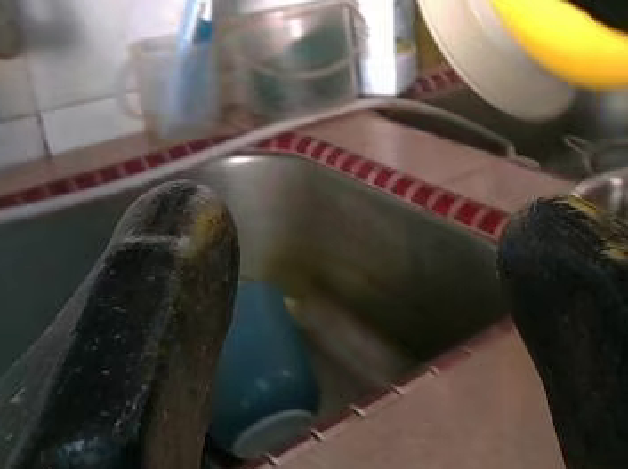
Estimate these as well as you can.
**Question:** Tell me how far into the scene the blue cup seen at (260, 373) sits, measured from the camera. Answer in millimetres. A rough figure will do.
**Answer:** 459 mm

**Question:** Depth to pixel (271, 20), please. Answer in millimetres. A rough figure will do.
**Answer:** 540 mm

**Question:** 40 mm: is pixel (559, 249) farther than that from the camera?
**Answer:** yep

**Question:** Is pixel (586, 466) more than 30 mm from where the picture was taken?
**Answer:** yep

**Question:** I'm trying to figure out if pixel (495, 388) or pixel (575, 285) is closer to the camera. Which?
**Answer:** pixel (575, 285)

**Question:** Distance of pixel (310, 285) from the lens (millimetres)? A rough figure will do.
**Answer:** 589 mm

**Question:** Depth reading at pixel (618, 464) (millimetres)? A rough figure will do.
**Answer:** 74 mm

